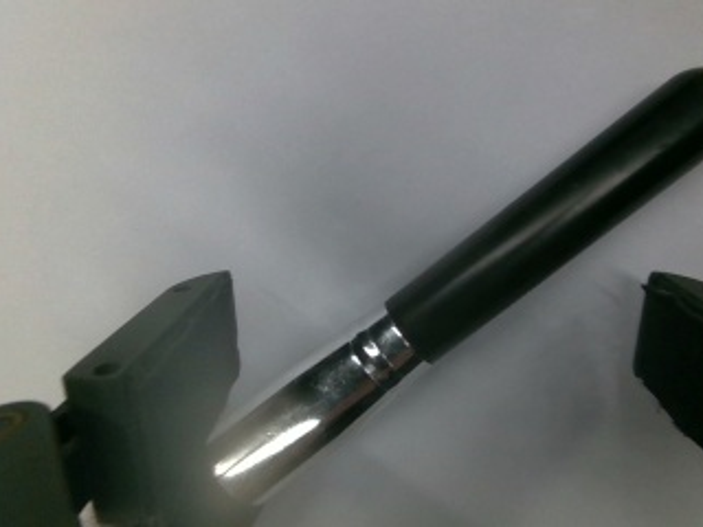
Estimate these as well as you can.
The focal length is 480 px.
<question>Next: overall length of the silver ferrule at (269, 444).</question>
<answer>0.043m</answer>
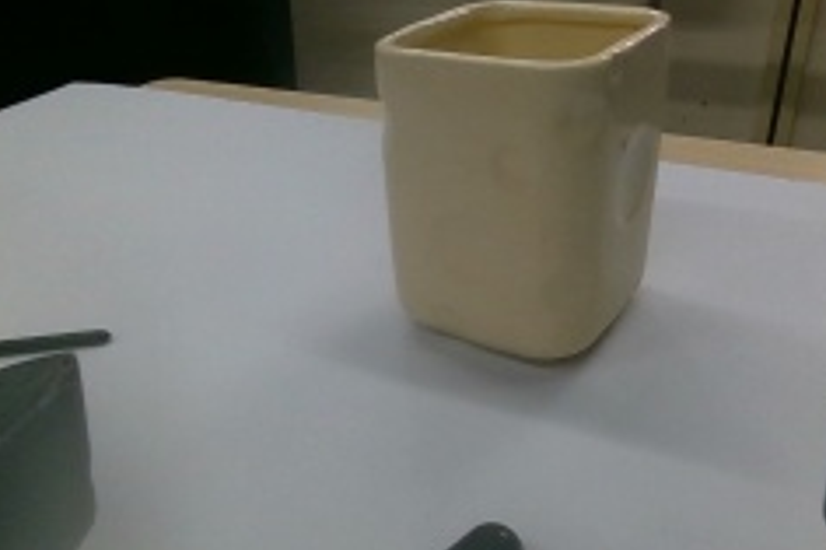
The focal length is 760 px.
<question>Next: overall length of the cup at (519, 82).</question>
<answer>0.134m</answer>
